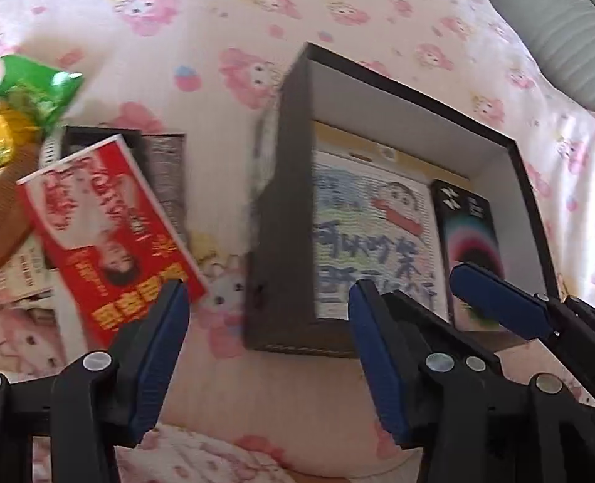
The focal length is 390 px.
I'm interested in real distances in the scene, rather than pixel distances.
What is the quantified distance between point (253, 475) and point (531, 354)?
38.1cm

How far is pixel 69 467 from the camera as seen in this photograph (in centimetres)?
4.9

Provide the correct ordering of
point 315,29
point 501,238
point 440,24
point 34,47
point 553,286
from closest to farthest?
point 34,47
point 553,286
point 501,238
point 315,29
point 440,24

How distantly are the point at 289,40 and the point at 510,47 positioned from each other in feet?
2.044

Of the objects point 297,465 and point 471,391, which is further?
point 297,465

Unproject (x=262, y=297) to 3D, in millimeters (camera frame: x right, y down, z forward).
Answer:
(-25, 40, 276)

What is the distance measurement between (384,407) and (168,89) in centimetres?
35.3

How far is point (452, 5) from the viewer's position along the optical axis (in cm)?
74.0

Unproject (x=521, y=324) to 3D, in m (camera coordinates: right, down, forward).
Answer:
(0.115, 0.046, 0.171)

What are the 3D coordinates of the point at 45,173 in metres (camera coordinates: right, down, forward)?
(-0.181, -0.044, 0.232)

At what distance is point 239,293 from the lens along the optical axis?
30.7 cm

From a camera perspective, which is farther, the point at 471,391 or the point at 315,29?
the point at 315,29

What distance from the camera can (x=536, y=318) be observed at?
164 mm

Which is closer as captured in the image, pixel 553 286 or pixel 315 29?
pixel 553 286

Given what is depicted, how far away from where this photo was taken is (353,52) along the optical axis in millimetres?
524

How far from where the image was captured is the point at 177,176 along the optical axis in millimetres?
309

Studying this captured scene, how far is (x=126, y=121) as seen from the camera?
31.3cm

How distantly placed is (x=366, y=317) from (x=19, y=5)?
18.46 inches

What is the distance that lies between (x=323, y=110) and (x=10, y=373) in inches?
14.22

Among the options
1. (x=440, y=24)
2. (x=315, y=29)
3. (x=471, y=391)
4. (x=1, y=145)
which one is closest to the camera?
(x=471, y=391)

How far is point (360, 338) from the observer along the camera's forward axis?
10.6 cm

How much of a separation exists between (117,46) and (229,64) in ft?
0.416

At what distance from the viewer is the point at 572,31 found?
2.581 ft
